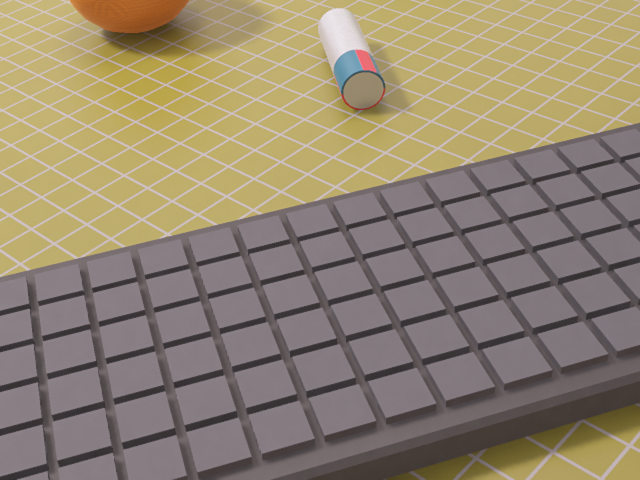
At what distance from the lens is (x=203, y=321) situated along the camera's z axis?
33.4cm

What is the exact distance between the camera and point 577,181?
1.251ft

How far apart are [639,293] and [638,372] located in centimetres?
3.4

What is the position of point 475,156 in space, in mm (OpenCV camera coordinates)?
(67, -36, 431)

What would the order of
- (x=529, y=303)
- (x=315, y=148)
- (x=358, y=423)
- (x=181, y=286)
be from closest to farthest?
(x=358, y=423) < (x=529, y=303) < (x=181, y=286) < (x=315, y=148)

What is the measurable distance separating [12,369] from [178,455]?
7.1cm

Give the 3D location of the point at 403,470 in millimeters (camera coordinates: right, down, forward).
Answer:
(25, 68, 295)

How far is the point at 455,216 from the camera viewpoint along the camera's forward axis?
0.370 meters

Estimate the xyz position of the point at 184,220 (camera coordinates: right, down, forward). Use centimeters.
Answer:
(-5.6, -0.8, 41.0)

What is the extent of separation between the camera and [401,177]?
16.65 inches

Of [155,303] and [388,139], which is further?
[388,139]

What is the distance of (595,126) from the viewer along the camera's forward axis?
44.3 centimetres

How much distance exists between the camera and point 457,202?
376mm

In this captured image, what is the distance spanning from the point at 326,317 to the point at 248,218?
7.0 cm

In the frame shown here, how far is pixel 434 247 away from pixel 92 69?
0.251 metres

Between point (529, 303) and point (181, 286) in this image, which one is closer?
point (529, 303)

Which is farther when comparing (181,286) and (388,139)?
(388,139)

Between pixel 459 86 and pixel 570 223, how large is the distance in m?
0.139

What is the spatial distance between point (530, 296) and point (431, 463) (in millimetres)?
69

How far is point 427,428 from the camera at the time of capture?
0.293 metres

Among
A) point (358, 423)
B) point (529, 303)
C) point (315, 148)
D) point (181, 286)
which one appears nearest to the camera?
point (358, 423)

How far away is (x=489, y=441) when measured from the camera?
299 millimetres

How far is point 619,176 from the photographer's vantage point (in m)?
0.382
